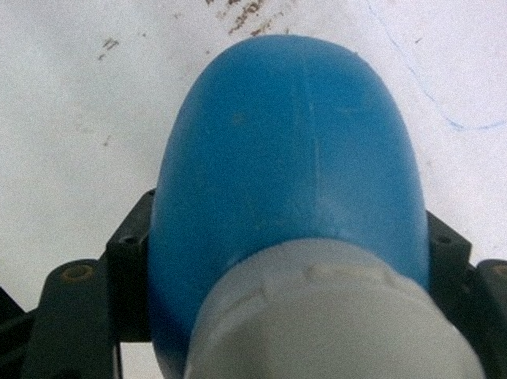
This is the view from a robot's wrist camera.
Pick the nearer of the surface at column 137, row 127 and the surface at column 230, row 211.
the surface at column 230, row 211
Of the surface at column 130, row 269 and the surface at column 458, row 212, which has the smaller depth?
the surface at column 130, row 269
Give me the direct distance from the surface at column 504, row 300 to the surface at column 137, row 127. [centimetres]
19.8 centimetres
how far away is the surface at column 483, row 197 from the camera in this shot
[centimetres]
23.2 centimetres
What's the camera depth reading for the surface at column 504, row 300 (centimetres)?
6.8 centimetres
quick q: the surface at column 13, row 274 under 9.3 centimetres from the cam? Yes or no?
no
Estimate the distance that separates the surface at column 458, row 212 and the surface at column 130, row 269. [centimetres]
22.4 centimetres
